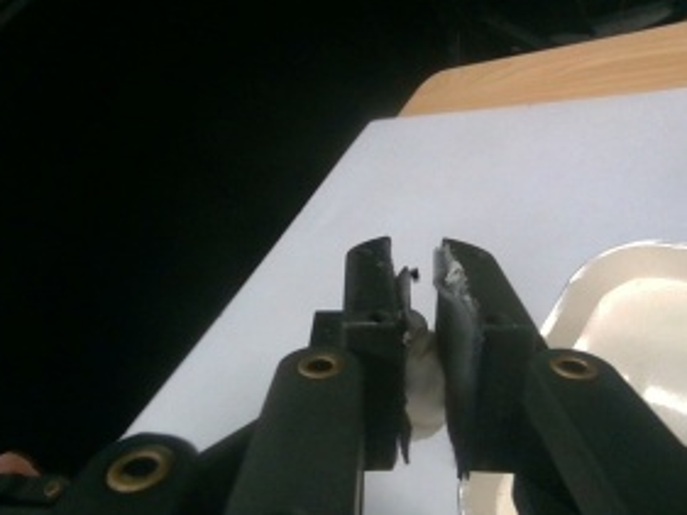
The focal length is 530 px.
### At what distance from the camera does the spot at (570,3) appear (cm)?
I'd estimate 146.7 cm.

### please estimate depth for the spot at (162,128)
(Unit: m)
Depth: 0.993 m.

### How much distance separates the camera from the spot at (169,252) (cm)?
Approximately 102.3 cm.

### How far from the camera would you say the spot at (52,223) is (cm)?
Approximately 92.3 cm.

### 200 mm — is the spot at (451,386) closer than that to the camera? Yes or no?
Yes

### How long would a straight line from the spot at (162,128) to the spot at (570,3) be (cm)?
Estimated: 118.6 cm.

